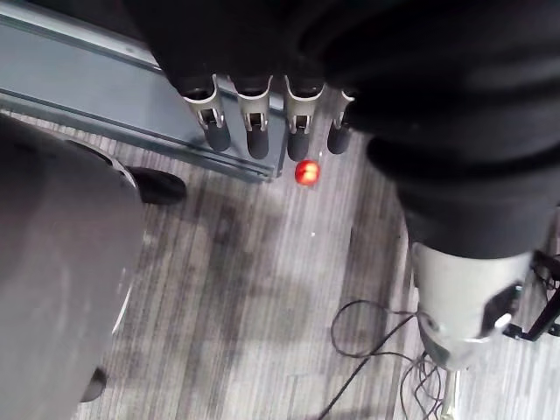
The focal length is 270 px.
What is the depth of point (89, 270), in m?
0.160
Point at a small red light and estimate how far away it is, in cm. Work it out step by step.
Location: (304, 172)
Edge pixels: (305, 186), (309, 159)
Apparent size = √((309 - 305)² + (186 - 159)²) = 27 px
Real size ≈ 6.3 cm
Distance from the camera = focal length × real size / apparent size = 270 × 6.3 / 27 = 63.0 cm
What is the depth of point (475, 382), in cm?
89.4
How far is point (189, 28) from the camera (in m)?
0.069
